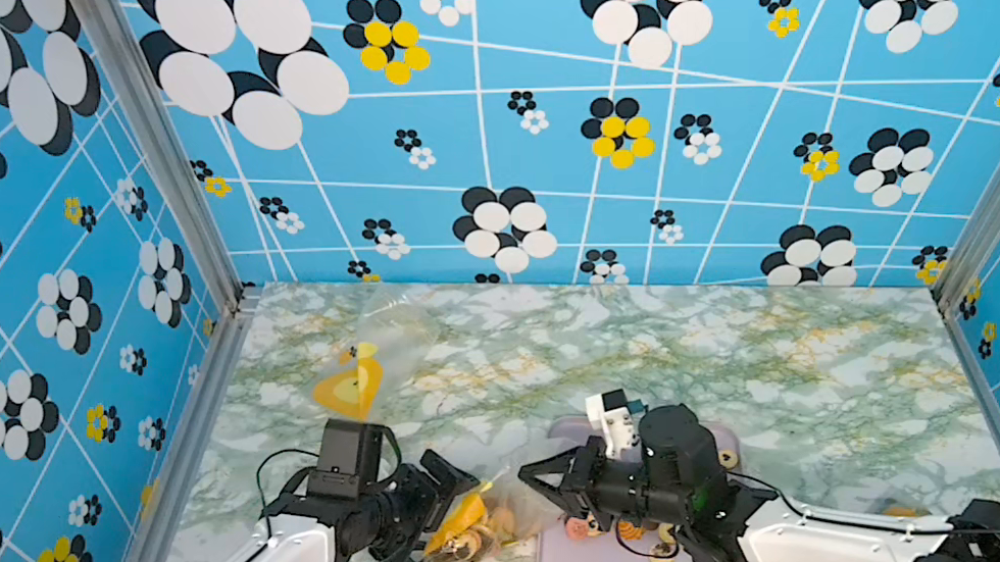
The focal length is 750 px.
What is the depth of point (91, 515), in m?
0.916
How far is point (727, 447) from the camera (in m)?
1.034
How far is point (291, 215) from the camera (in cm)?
115.7
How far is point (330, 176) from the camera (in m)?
1.100
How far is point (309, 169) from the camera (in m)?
1.097
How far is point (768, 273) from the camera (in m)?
1.255
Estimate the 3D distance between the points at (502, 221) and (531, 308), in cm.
14.5
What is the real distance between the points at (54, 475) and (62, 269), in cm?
23.3
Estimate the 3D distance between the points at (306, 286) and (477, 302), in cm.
28.6
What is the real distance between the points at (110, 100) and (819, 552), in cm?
96.6
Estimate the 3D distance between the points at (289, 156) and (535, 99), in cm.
36.2
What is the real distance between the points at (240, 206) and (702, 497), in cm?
83.2
